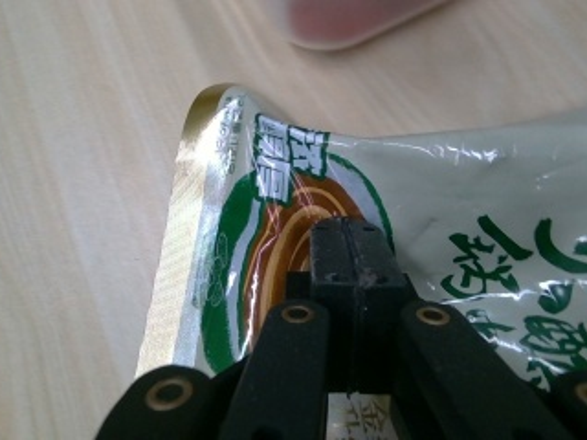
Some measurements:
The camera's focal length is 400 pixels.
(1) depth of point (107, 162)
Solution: 13.9 cm
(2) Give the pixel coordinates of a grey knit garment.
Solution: I don't see a grey knit garment.
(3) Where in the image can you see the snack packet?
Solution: (501, 239)
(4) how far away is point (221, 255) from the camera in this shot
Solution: 10.0 cm
